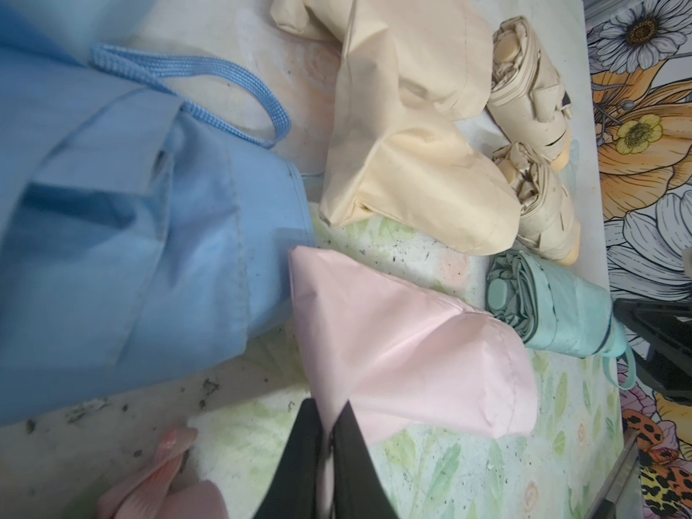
- What is the direct line distance between the surface at (225, 170) and the surface at (421, 267)? Answer in a sentence.
- The real-world distance between the surface at (225, 170) and the surface at (421, 267) is approximately 14.8 cm.
- the surface at (350, 35) or the surface at (475, 259) nearer to camera
Answer in a sentence.
- For the surface at (350, 35) versus the surface at (475, 259), closer to the camera is the surface at (350, 35).
- What's the range from the camera to the surface at (225, 170)? Answer in a sentence.
- The camera is separated from the surface at (225, 170) by 7.6 cm.
- The surface at (501, 428) — depth? Answer in a sentence.
- Relative to the camera, the surface at (501, 428) sits at a depth of 13.6 cm.
